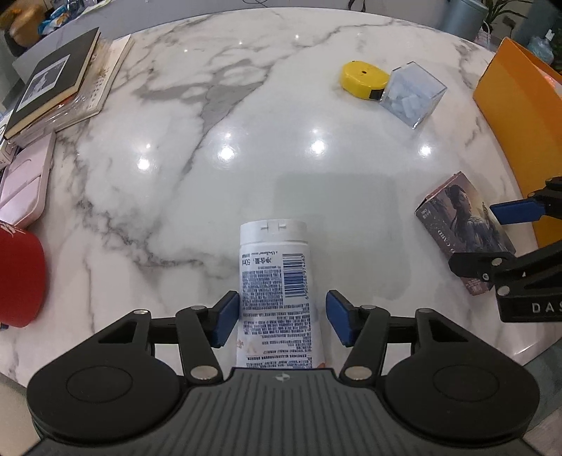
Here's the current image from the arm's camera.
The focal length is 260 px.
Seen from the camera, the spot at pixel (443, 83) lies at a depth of 260 millimeters.
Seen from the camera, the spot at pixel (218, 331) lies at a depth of 101 millimeters.
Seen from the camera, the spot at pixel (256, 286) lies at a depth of 146 millimeters.
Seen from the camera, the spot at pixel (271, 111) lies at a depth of 227 millimeters.
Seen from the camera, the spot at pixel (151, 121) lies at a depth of 227 millimeters.
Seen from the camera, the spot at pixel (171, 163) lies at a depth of 206 millimeters.
